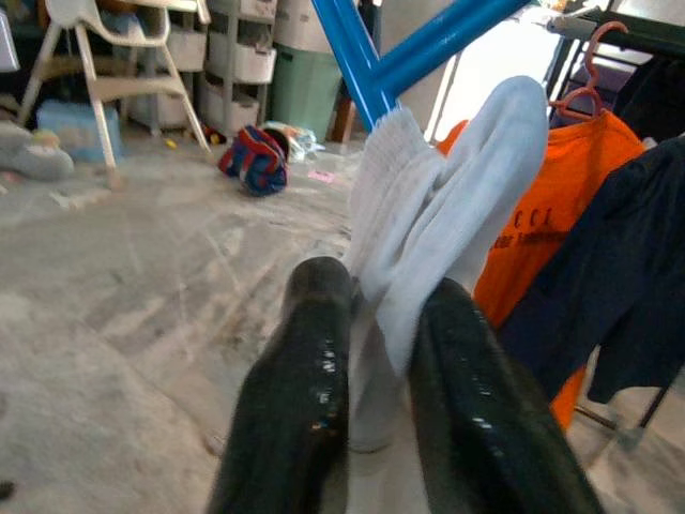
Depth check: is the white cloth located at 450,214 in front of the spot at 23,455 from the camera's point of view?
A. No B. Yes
B.
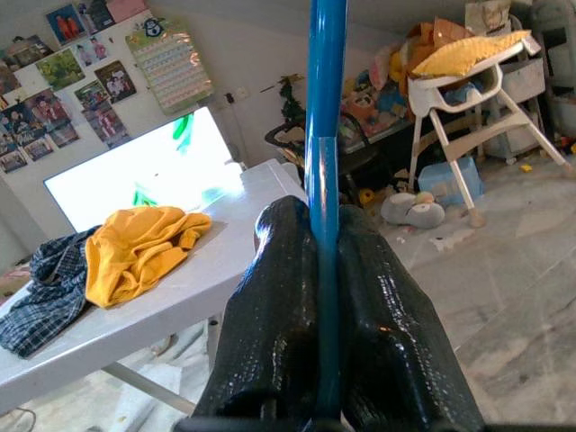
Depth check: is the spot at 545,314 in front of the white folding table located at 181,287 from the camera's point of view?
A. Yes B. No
B.
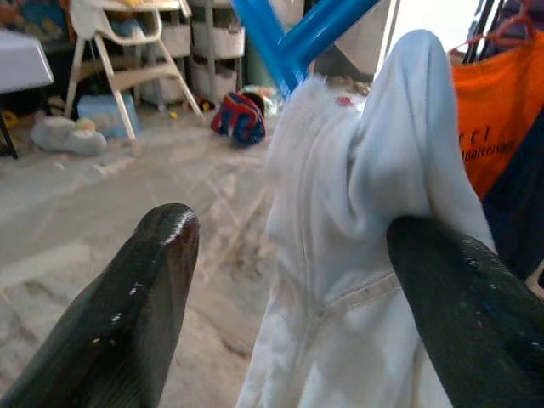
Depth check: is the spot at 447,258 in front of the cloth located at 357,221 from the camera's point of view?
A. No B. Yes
B.
